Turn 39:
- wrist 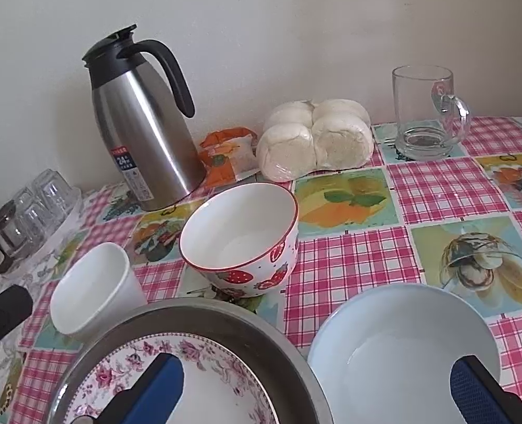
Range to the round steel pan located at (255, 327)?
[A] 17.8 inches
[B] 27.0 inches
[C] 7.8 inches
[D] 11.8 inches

C

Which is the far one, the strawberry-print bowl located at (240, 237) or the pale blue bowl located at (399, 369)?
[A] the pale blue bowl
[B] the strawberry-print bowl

B

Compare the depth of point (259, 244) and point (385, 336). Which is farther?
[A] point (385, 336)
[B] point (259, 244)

B

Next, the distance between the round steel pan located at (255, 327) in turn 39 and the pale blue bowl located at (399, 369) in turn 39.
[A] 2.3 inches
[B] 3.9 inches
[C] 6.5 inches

B

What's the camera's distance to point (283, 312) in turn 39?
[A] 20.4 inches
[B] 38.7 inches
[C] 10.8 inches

C

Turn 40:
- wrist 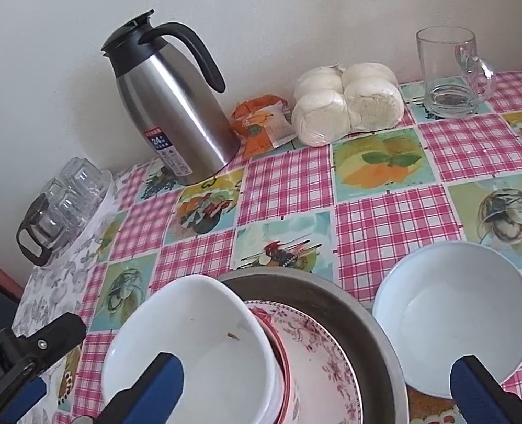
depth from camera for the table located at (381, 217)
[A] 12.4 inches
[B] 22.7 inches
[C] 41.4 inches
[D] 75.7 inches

A

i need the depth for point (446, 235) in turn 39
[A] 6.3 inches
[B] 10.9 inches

B

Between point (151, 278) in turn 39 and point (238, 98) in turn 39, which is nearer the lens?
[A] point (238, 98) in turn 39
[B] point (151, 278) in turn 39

B

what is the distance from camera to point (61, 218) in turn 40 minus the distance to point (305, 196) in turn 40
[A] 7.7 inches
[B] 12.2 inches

A

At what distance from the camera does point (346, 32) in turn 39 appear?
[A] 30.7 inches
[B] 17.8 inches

B

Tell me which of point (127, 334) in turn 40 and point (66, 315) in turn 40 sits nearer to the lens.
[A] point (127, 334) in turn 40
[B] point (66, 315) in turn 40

B

